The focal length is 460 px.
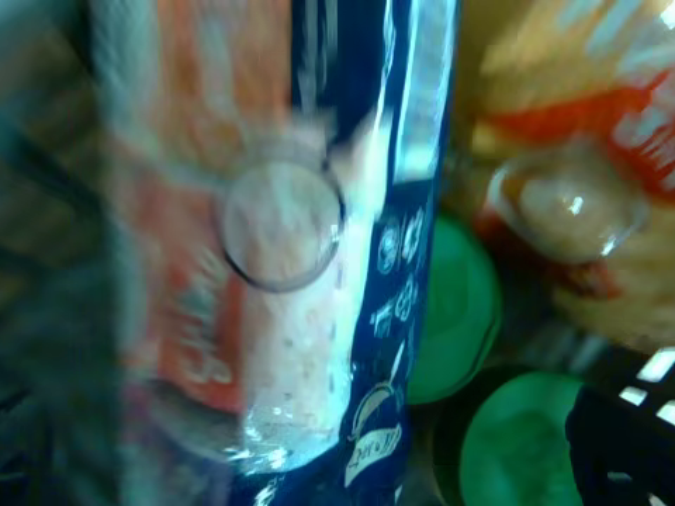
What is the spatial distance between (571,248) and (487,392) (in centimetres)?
6.5

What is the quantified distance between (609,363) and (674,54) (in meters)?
0.175

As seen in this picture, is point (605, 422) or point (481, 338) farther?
point (481, 338)

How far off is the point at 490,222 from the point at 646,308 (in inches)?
2.70

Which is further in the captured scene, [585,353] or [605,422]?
[585,353]

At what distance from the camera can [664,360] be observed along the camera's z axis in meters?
0.225

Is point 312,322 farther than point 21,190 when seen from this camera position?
No

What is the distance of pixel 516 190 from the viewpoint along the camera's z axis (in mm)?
177

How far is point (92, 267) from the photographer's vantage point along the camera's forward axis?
8.35 inches

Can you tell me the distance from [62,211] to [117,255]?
0.128 feet

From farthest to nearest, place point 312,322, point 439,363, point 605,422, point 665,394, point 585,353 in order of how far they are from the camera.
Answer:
point 585,353
point 665,394
point 439,363
point 312,322
point 605,422

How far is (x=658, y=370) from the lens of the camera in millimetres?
223

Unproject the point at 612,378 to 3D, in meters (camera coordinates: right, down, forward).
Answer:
(0.146, 0.067, 0.240)

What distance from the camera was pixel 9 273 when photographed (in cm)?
18.3

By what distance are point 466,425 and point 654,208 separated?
3.92 inches

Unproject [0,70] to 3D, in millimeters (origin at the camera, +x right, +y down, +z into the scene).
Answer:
(-109, -59, 146)

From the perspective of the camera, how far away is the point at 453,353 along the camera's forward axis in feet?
0.521

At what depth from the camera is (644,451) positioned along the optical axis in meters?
0.073

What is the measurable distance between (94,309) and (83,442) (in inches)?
2.39

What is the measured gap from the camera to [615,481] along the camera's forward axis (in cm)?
8.2

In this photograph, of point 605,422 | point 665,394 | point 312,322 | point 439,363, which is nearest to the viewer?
point 605,422

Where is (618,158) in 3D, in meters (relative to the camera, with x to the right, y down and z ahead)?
(0.095, -0.032, 0.153)

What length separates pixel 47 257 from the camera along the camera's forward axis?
19.2 cm
